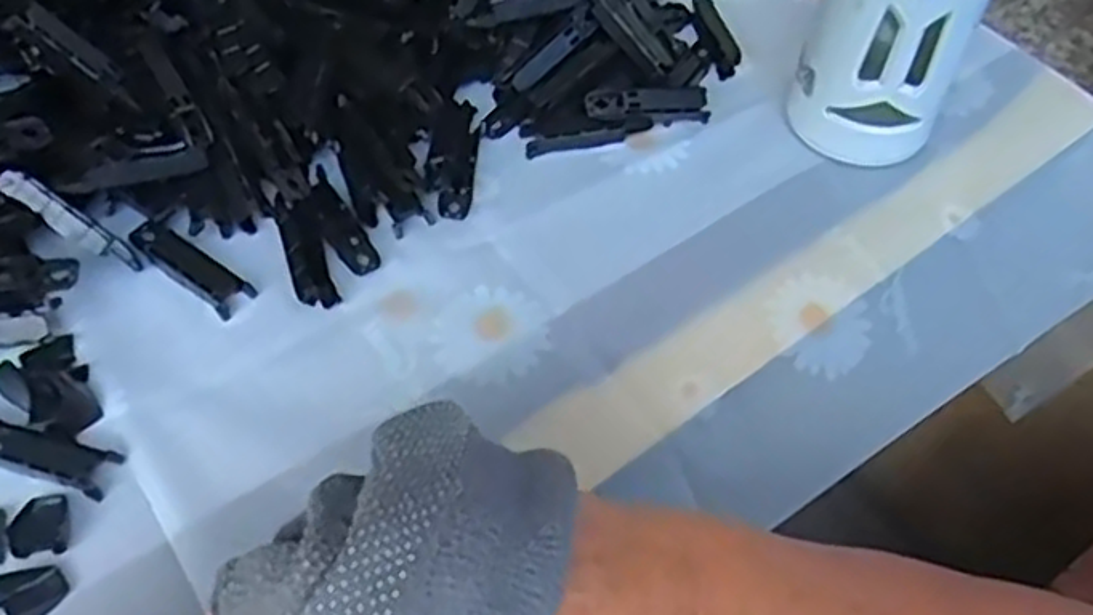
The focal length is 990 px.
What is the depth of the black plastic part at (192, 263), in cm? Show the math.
Edges: (130, 233), (231, 313)
Actual size ≈ 5.6 cm
Apparent size = √((231 - 130)² + (313 - 233)²) = 129 px
Depth = focal length · actual size / apparent size = 990 · 5.6 / 129 = 43.0 cm
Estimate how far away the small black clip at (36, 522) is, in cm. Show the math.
Edges: (4, 531), (69, 531)
Actual size ≈ 2.4 cm
Apparent size = 69 - 4 = 65 px
Depth = focal length · actual size / apparent size = 990 · 2.4 / 65 = 36.6 cm
